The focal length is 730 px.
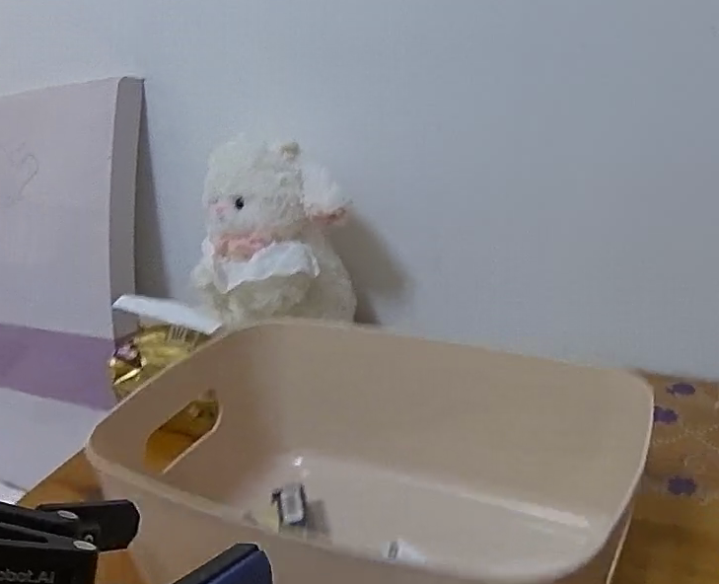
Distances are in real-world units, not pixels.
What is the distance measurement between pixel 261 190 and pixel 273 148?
0.042 meters

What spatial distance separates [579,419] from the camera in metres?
0.444

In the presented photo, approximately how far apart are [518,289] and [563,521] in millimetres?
288

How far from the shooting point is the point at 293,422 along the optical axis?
21.86 inches

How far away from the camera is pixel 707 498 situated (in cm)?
47.4

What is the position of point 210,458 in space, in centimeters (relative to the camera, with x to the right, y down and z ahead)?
(-10.8, 11.4, 50.8)

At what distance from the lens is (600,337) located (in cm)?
68.0

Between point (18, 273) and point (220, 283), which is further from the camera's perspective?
point (18, 273)

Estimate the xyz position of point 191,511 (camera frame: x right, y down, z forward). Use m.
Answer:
(-0.083, 0.101, 0.336)

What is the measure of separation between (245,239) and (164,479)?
0.909ft

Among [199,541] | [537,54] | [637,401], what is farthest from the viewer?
[537,54]

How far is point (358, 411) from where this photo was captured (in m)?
0.527

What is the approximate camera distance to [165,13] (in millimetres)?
776

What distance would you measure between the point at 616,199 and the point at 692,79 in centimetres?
13.0

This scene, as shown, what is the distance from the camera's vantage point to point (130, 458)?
43.5 cm

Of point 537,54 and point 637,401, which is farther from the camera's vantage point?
point 537,54

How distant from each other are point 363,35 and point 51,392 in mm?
589

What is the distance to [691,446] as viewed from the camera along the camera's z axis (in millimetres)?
538

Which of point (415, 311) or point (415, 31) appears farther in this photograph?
point (415, 311)

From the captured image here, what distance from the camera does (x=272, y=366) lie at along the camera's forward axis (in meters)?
0.541

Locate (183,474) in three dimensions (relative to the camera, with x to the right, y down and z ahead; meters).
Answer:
(-0.123, 0.120, 0.482)

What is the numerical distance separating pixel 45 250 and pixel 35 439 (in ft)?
0.888

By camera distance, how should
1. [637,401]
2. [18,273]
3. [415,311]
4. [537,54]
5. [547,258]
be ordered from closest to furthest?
[637,401]
[537,54]
[547,258]
[415,311]
[18,273]
